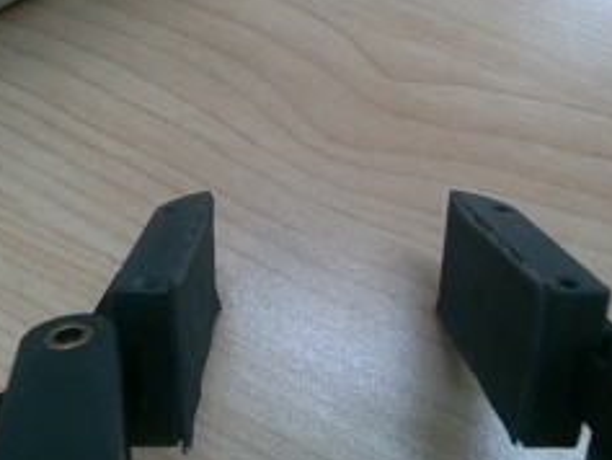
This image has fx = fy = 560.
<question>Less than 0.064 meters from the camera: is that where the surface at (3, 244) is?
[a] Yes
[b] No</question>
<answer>b</answer>
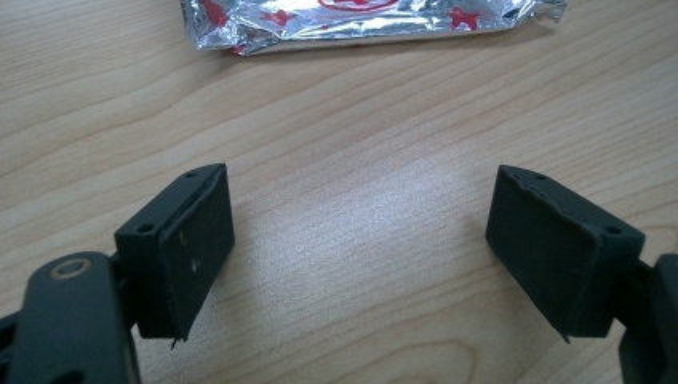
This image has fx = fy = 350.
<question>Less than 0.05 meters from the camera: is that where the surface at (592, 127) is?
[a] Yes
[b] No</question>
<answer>b</answer>
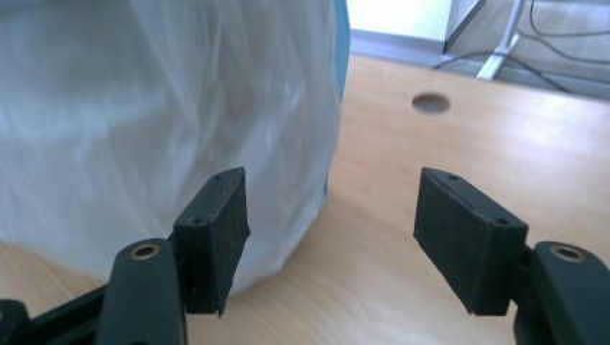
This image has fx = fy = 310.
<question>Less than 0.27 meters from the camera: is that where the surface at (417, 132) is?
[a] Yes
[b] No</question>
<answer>b</answer>
